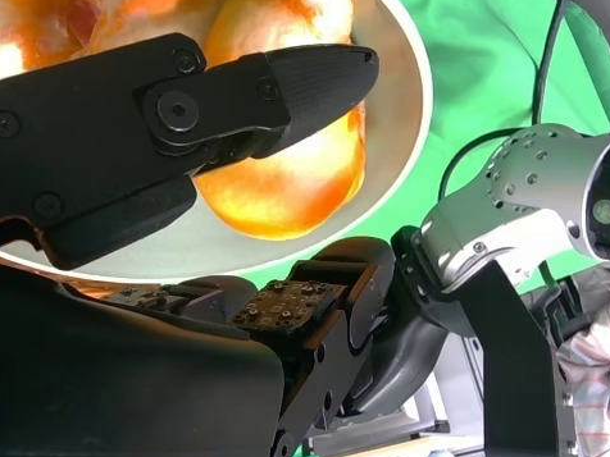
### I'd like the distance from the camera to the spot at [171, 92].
78 mm

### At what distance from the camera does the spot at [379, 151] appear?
225 mm

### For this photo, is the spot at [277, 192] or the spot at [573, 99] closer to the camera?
the spot at [277, 192]

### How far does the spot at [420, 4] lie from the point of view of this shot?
256 mm

